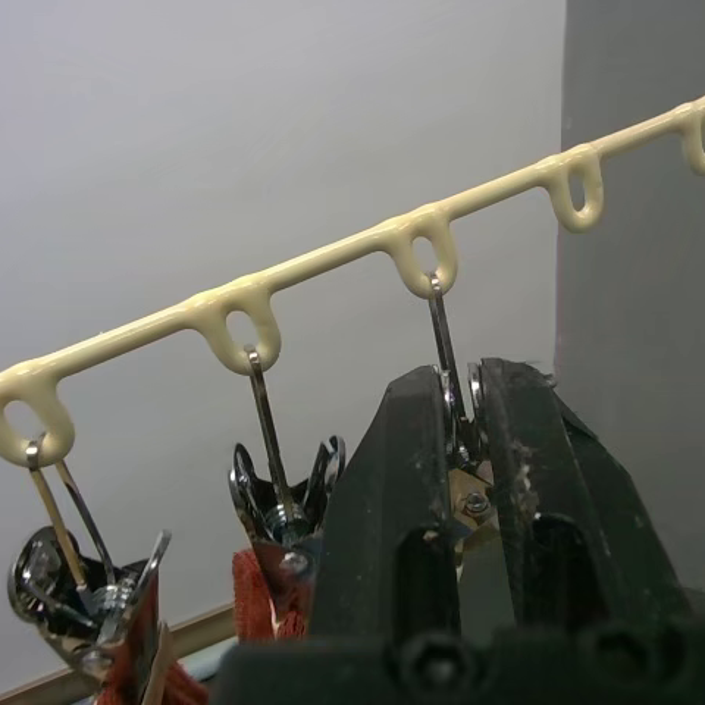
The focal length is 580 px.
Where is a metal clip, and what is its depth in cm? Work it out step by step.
Position in the image: (91, 608)
Edge pixels: (13, 561), (156, 582)
Span in the image = √((156 − 13)² + (582 − 561)²) = 145 px
Physical span ≈ 3.4 cm
Distance from the camera = focal length × physical span / span in the image = 580 × 3.4 / 145 = 13.6 cm
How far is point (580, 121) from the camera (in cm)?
84.1
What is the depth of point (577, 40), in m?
0.80
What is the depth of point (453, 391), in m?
0.10
